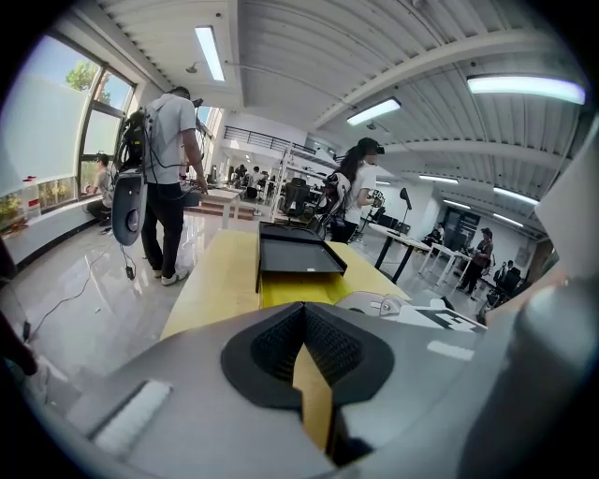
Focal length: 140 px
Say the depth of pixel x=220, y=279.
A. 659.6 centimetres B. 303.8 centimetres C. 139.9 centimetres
C.
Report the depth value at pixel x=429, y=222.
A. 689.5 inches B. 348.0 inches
A.
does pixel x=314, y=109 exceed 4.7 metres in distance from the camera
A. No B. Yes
B.
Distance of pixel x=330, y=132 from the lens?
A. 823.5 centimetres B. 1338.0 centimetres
B.
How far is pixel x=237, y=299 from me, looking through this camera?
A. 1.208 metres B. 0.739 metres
A.
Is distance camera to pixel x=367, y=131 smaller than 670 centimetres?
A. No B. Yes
A.
